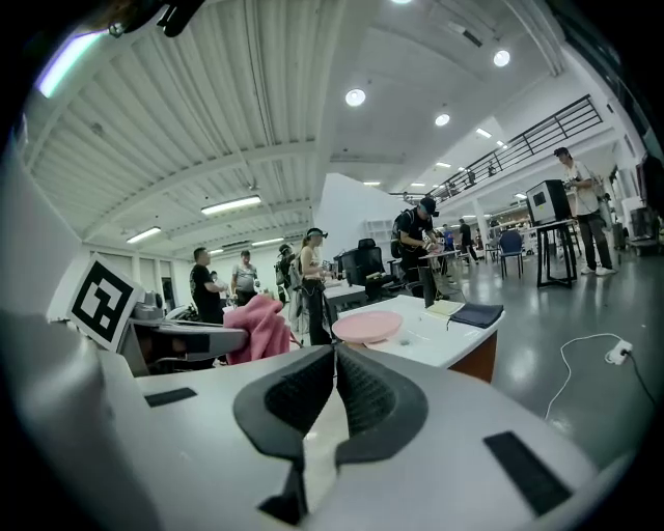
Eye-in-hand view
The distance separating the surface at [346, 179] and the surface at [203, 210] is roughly 11.8 feet.
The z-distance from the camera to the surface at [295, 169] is 8.3 feet.
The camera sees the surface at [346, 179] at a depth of 13.7 feet.
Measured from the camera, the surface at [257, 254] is 14.6 feet away.
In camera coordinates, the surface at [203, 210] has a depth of 7.7 feet.
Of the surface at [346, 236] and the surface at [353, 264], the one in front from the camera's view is the surface at [353, 264].
